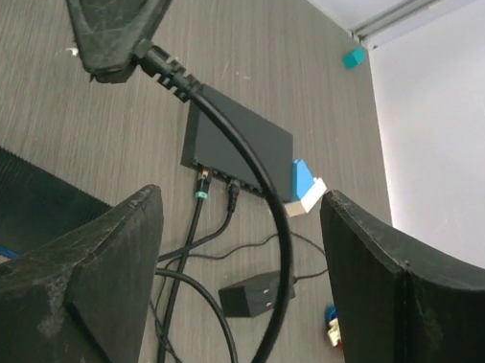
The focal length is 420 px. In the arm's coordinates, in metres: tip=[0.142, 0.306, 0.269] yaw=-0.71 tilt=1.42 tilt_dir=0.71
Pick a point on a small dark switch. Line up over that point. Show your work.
Small dark switch: pixel (246, 296)
Spot straight below the gripper: (3, 283)
Gap right in the image ≈ 0.207 m
Gap up in the image ≈ 0.006 m, ignoring height (the point only appears below the landing spot because of the viewpoint)
Image right, in the arm's axes = (cos(yaw), sin(yaw)) = (cos(-0.71), sin(-0.71)) = (0.758, -0.652)
Image up, in the arm's axes = (-sin(yaw), cos(yaw)) = (0.652, 0.758)
Move = gap right * image right + gap up * image up = 0.207 * (0.758, -0.652) + 0.006 * (0.652, 0.758) = (0.161, -0.130) m
New position = tip + move = (0.142, 0.306) + (0.161, -0.130) = (0.303, 0.176) m
Length of the move = sqrt(0.161^2 + (-0.130)^2) = 0.207 m
Lined up to begin with (within 0.02 m)? 0.207 >= 0.02, so no
